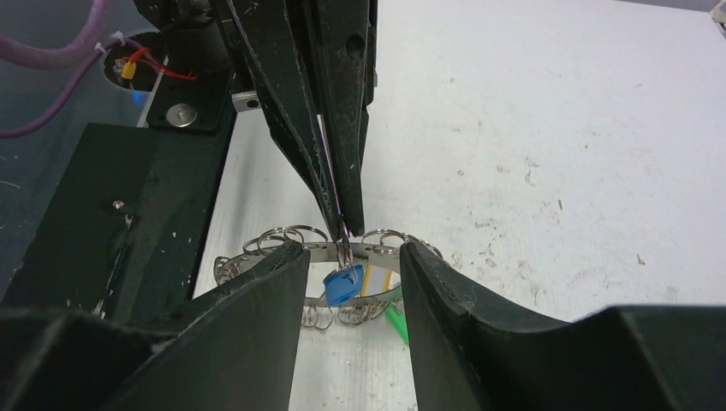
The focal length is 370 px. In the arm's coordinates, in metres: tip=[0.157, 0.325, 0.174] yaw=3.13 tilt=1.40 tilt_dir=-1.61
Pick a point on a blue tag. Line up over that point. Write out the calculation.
Blue tag: at (343, 282)
Spot straight below the gripper: (345, 276)
Error right in the picture: about -0.001 m
Error up in the picture: about -0.001 m
Picture right, in the arm's axes = (cos(yaw), sin(yaw)) = (cos(3.13), sin(3.13)) = (-1.000, 0.012)
Picture up, in the arm's axes = (-sin(yaw), cos(yaw)) = (-0.012, -1.000)
Move = error right * picture right + error up * picture up = -0.001 * (-1.000, 0.012) + (-0.001) * (-0.012, -1.000) = (0.001, 0.001) m
Goal = tip + move = (0.157, 0.325) + (0.001, 0.001) = (0.158, 0.326) m
Distance to move = sqrt(0.001^2 + 0.001^2) = 0.001 m
Lined up to begin with (within 0.02 m)? 0.001 < 0.02, so yes
